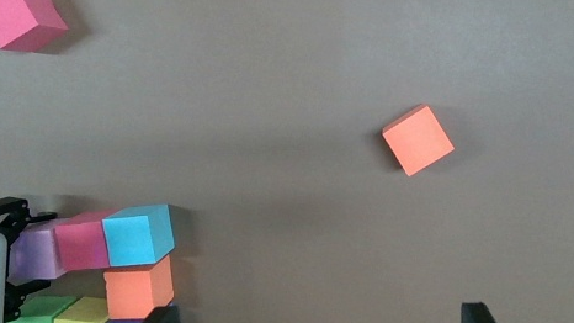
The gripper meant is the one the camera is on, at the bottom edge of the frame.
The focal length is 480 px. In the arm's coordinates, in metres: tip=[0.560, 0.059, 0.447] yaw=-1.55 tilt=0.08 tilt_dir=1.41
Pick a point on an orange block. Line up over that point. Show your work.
Orange block: pixel (418, 141)
Where the gripper would land: (368, 148)
Error right in the image ≈ 0.059 m
Error up in the image ≈ 0.015 m
Image right, in the arm's axes = (cos(yaw), sin(yaw)) = (cos(-1.55), sin(-1.55)) = (0.021, -1.000)
Image up, in the arm's axes = (-sin(yaw), cos(yaw)) = (1.000, 0.021)
Move = error right × image right + error up × image up = 0.059 × (0.021, -1.000) + 0.015 × (1.000, 0.021) = (0.016, -0.059) m
Goal = tip + move = (0.560, 0.059) + (0.016, -0.059) = (0.576, 0.000) m
Length of the move = √(0.016² + (-0.059)²) = 0.061 m
Lined up before the move (within 0.02 m)? 0.061 ≥ 0.02, so no
